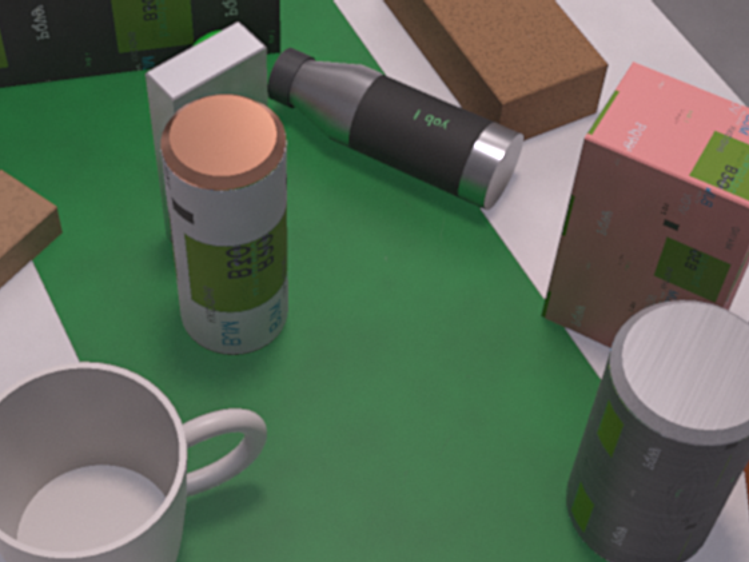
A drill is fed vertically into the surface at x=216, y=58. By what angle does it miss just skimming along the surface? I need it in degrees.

90

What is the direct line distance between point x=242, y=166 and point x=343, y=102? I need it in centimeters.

16.5

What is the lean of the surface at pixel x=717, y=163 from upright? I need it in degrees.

90

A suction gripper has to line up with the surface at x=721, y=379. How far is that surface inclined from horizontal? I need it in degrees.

0

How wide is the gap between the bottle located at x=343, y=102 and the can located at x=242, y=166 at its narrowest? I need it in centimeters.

8.6

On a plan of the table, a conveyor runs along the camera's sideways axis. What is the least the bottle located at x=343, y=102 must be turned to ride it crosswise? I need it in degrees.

64

